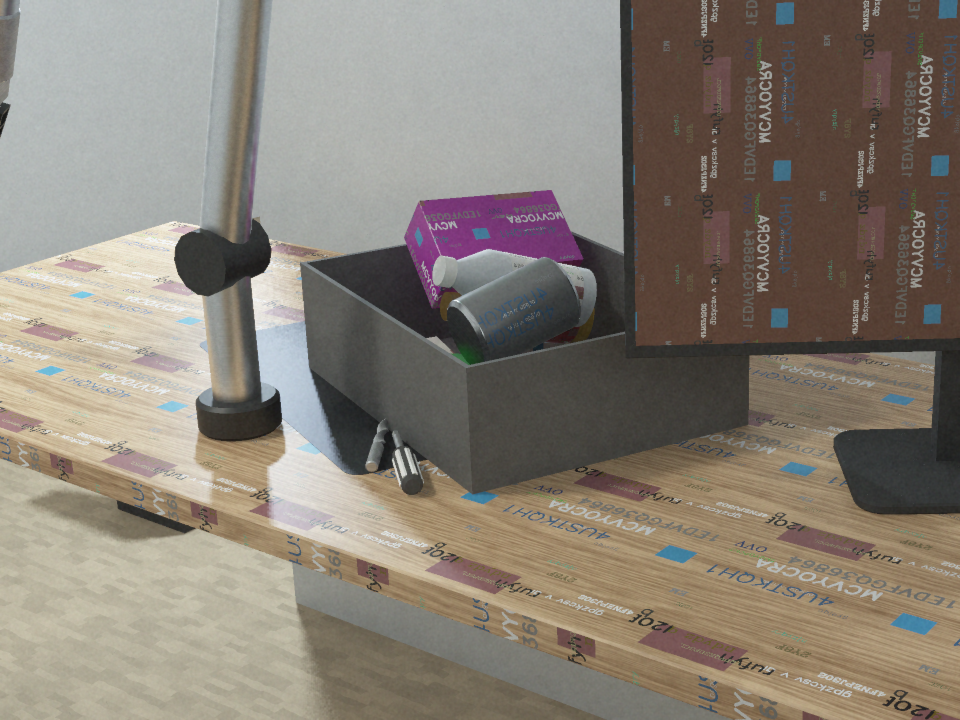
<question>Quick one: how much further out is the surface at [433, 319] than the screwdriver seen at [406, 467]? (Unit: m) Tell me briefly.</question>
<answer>The surface at [433, 319] sits 0.37 m further back.</answer>
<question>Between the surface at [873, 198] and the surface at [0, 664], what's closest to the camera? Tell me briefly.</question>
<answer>Closer: the surface at [873, 198]</answer>
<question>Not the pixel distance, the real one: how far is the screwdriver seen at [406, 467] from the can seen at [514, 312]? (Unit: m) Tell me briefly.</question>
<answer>Estimated: 0.18 m.</answer>
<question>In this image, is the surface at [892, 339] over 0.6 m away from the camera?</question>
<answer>yes</answer>
